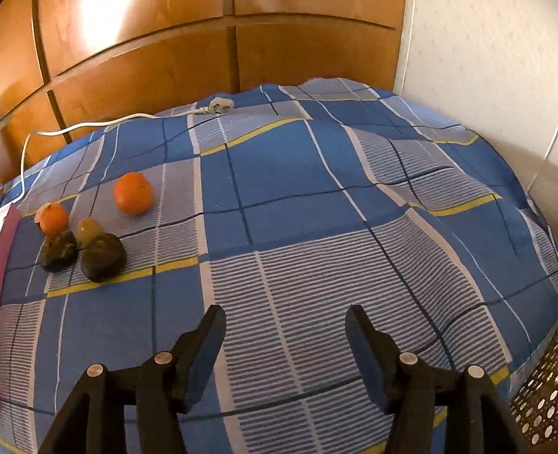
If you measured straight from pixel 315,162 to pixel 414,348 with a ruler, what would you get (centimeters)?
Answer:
~19.7 centimeters
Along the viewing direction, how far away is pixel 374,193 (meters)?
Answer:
~0.219 meters
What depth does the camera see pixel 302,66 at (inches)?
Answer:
~17.0 inches
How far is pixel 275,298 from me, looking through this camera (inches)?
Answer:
~5.9 inches
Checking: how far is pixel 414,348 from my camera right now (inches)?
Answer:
~4.6 inches
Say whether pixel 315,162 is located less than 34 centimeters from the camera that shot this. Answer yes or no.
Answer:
yes
